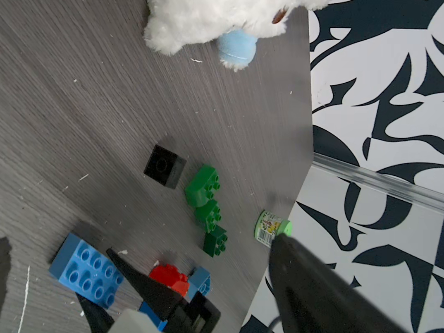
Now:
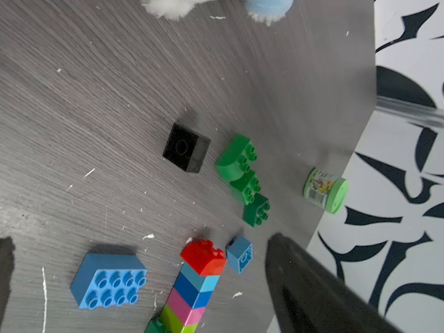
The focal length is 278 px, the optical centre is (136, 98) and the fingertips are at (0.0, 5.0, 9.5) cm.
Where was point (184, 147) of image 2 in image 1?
[164, 165]
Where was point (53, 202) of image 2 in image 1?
[49, 200]
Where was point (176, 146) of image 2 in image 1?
[156, 164]
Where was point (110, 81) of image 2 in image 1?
[112, 98]
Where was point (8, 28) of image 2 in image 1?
[44, 39]
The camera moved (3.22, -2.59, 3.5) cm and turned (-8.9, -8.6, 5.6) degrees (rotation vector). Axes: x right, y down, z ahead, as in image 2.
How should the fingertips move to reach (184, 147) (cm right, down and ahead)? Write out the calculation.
In image 1: (164, 165)
Lens distortion: small
Without the rotation = (164, 165) rotated by (8.9, 8.6, -5.6) degrees = (210, 117)
Disparity in y = 117 - 147 = -30 px
Pixels from centre = 117 - 98 = 19 px
Depth = (focal length × move down - pixels from centre × move ahead) / disparity = (278 × (-2.59) - 19 × 3.5) / (-30) = (-720.02 - 66.5) / (-30) = -786.52 / (-30) = 26.2 cm
Right of the camera ≈ 4.5 cm
Down from the camera ≈ 4.4 cm
From the fingertips = (right, down, depth) - fingertips = (4.5, 4.4, 26.2) - (0.0, 5.0, 9.5) = (4.5, -0.6, 16.7) cm
Between the fingers? no
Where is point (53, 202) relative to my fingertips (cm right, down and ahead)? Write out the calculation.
In image 1: (49, 200)
Lens distortion: small
Without the rotation = (49, 200) rotated by (8.9, 8.6, -5.6) degrees = (103, 156)
Disparity in x = 103 - 53 = 50 px
Pixels from centre = 103 - 136 = -33 px
Depth = (focal length × move right - pixels from centre × move ahead) / disparity = (278 × 3.22 - (-33) × 3.5) / 50 = (895.16 - (-115.5)) / 50 = 1010.66 / 50 = 20.2 cm
Right of the camera ≈ -6.1 cm
Down from the camera ≈ 7.1 cm
From the fingertips = (right, down, depth) - fingertips = (-6.1, 7.1, 20.2) - (0.0, 5.0, 9.5) = (-6.1, 2.1, 10.7) cm
Between the fingers? no
